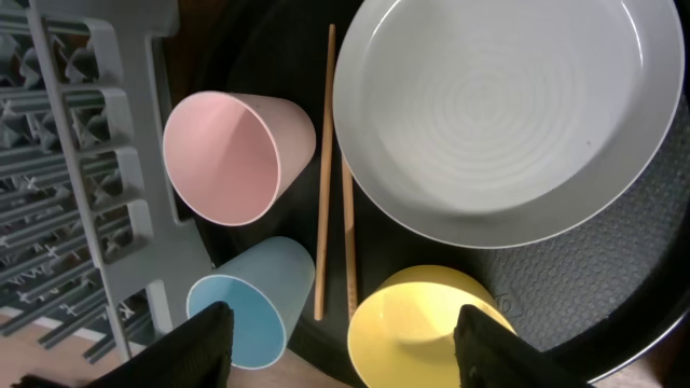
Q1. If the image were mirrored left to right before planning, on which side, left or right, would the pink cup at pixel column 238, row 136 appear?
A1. Right.

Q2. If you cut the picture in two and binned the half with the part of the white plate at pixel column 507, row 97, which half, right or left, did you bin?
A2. Right.

